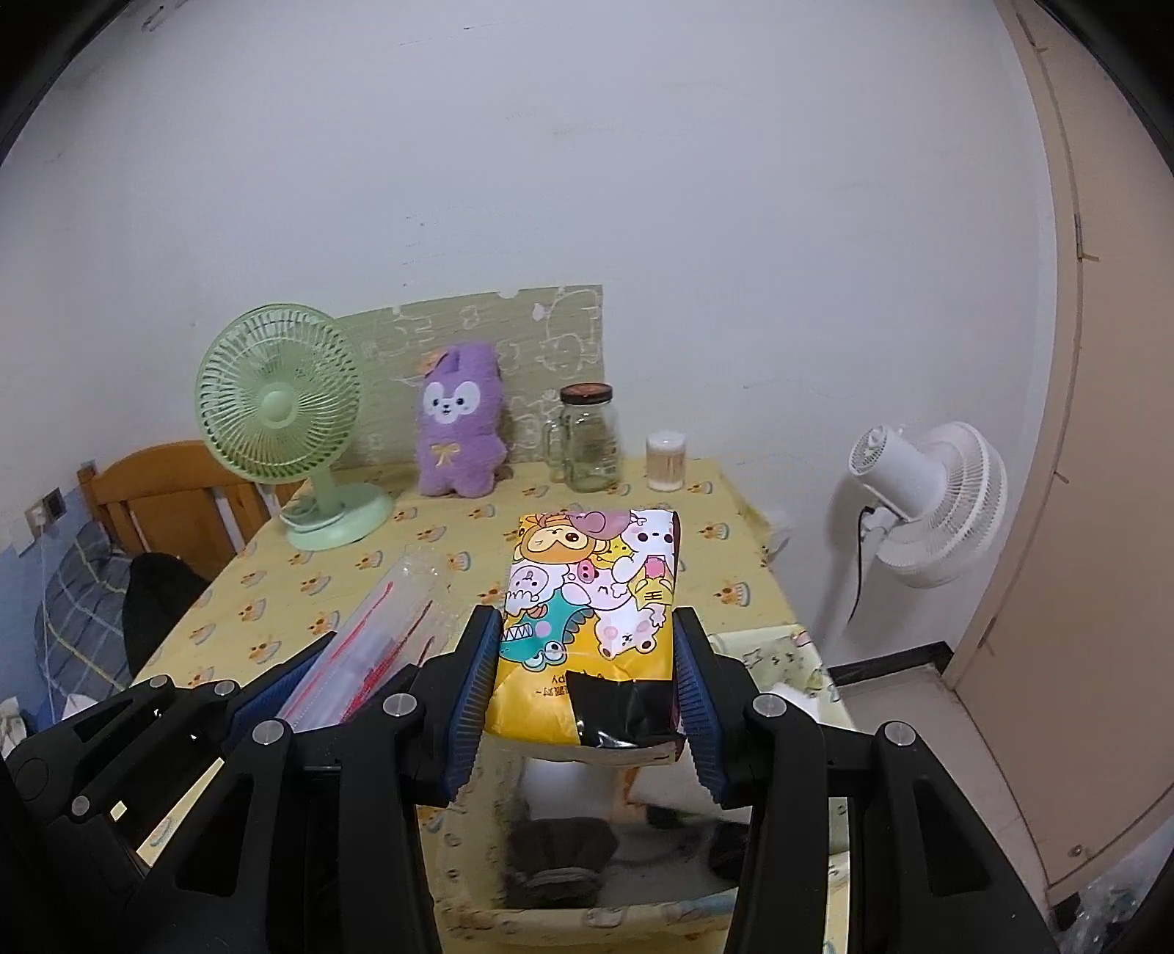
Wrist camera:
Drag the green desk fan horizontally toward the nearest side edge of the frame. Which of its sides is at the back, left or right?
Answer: right
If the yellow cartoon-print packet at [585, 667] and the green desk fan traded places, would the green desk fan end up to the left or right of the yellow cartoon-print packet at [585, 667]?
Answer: right
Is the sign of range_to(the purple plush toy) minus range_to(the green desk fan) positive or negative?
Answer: positive
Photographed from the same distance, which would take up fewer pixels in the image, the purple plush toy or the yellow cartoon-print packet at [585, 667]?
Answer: the yellow cartoon-print packet
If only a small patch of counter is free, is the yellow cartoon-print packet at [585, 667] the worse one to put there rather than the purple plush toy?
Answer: no
